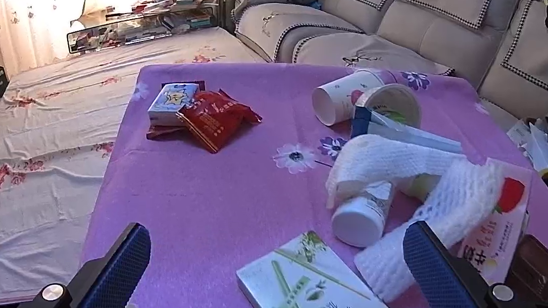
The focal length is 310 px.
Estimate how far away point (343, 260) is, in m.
0.258
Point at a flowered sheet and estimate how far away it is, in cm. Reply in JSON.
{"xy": [43, 153], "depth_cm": 110.3}
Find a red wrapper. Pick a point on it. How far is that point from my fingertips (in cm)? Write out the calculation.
Where the fingertips would meet: at (271, 222), depth ≈ 13.1 cm
Red wrapper: at (214, 117), depth ≈ 37.3 cm
Ahead = object depth - fingertip depth = 37.3 - 13.1 = 24.2 cm
Right of the fingertips ≈ -7.0 cm
Down from the fingertips ≈ -6.4 cm
Distance = √(ahead² + right² + down²) = √(24.2² + (-7.0)² + (-6.4)²) = 26.0 cm
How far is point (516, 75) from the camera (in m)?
1.023
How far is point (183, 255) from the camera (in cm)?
25.4
